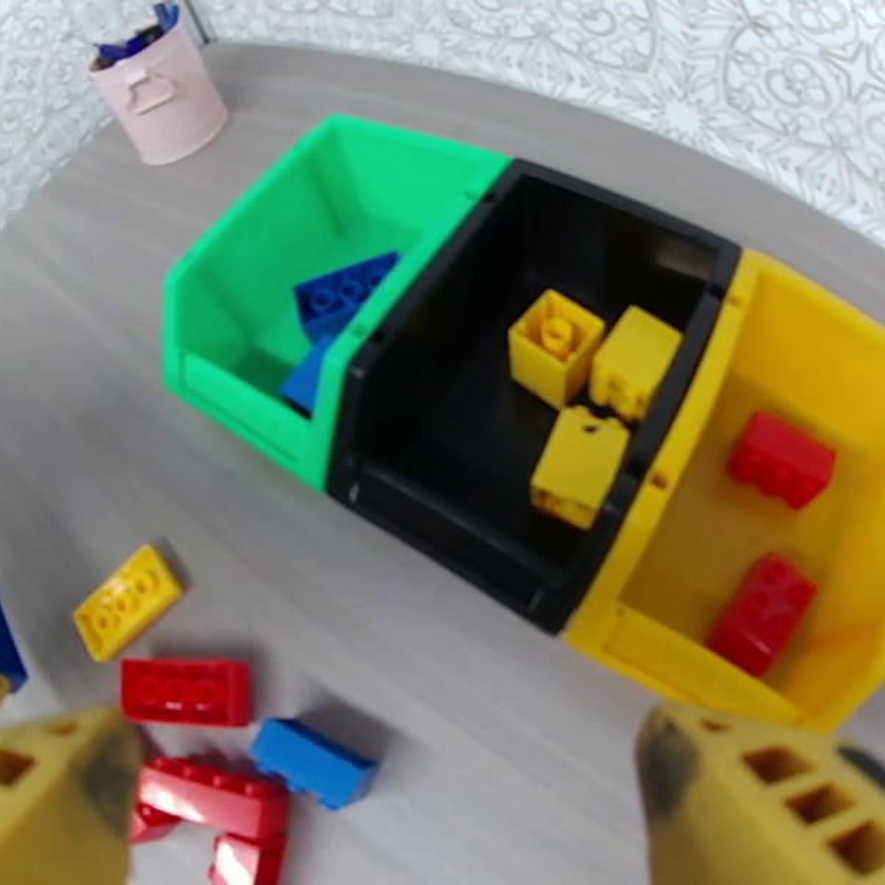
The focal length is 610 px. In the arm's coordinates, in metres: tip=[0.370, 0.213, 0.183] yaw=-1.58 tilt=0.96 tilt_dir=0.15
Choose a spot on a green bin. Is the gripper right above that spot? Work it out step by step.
Green bin: at (237, 315)
Going straight down, the gripper lands at: (487, 738)
Gap right in the picture ≈ -0.122 m
Gap up in the picture ≈ 0.221 m
Picture right, in the arm's axes = (cos(yaw), sin(yaw)) = (cos(-1.58), sin(-1.58)) = (-0.009, -1.000)
Picture up, in the arm's axes = (-sin(yaw), cos(yaw)) = (1.000, -0.009)
Move = gap right × picture right + gap up × picture up = -0.122 × (-0.009, -1.000) + 0.221 × (1.000, -0.009) = (0.222, 0.120) m
New position = tip + move = (0.370, 0.213) + (0.222, 0.120) = (0.592, 0.333) m
Length of the move = √(0.222² + 0.120²) = 0.252 m
Lined up (within 0.02 m)? 0.252 ≥ 0.02, so no
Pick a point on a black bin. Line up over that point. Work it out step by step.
Black bin: at (430, 495)
Going straight down, the gripper lands at: (487, 738)
Gap right in the picture ≈ -0.015 m
Gap up in the picture ≈ 0.097 m
Picture right, in the arm's axes = (cos(yaw), sin(yaw)) = (cos(-1.58), sin(-1.58)) = (-0.009, -1.000)
Picture up, in the arm's axes = (-sin(yaw), cos(yaw)) = (1.000, -0.009)
Move = gap right × picture right + gap up × picture up = -0.015 × (-0.009, -1.000) + 0.097 × (1.000, -0.009) = (0.097, 0.014) m
New position = tip + move = (0.370, 0.213) + (0.097, 0.014) = (0.467, 0.227) m
Length of the move = √(0.097² + 0.014²) = 0.098 m
Already lined up (within 0.02 m)? 0.098 ≥ 0.02, so no
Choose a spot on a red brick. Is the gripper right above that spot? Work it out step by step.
Red brick: at (182, 687)
Going straight down, the gripper lands at: (487, 738)
Gap right in the picture ≈ -0.137 m
Gap up in the picture ≈ 0.020 m
Picture right, in the arm's axes = (cos(yaw), sin(yaw)) = (cos(-1.58), sin(-1.58)) = (-0.009, -1.000)
Picture up, in the arm's axes = (-sin(yaw), cos(yaw)) = (1.000, -0.009)
Move = gap right × picture right + gap up × picture up = -0.137 × (-0.009, -1.000) + 0.020 × (1.000, -0.009) = (0.021, 0.137) m
New position = tip + move = (0.370, 0.213) + (0.021, 0.137) = (0.391, 0.350) m
Length of the move = √(0.021² + 0.137²) = 0.139 m
Lined up (within 0.02 m)? 0.139 ≥ 0.02, so no
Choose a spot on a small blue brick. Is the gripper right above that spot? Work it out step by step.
Small blue brick: at (312, 762)
Going straight down, the gripper lands at: (487, 738)
Gap right in the picture ≈ -0.068 m
Gap up in the picture ≈ -0.010 m
Picture right, in the arm's axes = (cos(yaw), sin(yaw)) = (cos(-1.58), sin(-1.58)) = (-0.009, -1.000)
Picture up, in the arm's axes = (-sin(yaw), cos(yaw)) = (1.000, -0.009)
Move = gap right × picture right + gap up × picture up = -0.068 × (-0.009, -1.000) + (-0.010) × (1.000, -0.009) = (-0.009, 0.068) m
New position = tip + move = (0.370, 0.213) + (-0.009, 0.068) = (0.361, 0.281) m
Length of the move = √((-0.009)² + 0.068²) = 0.069 m
Lined up (within 0.02 m)? 0.069 ≥ 0.02, so no
